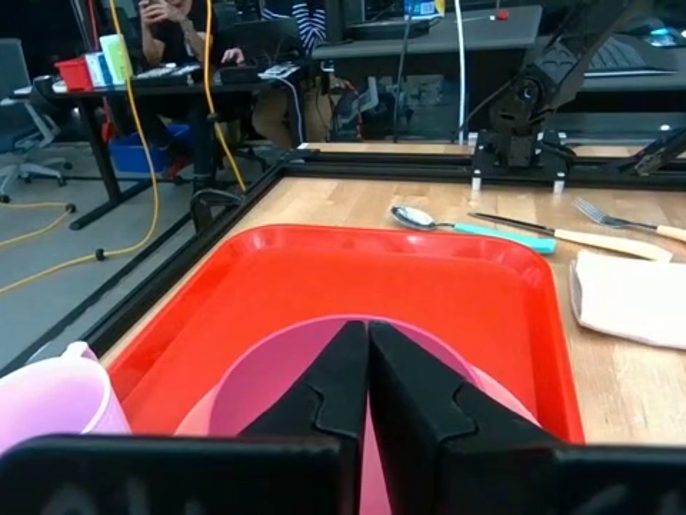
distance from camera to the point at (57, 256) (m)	2.7
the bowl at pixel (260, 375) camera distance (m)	0.3
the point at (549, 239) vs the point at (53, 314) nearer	point at (549, 239)
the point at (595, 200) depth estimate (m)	0.6
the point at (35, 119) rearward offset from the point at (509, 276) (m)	2.9
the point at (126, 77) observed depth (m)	2.5
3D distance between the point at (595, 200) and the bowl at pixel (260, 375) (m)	0.5
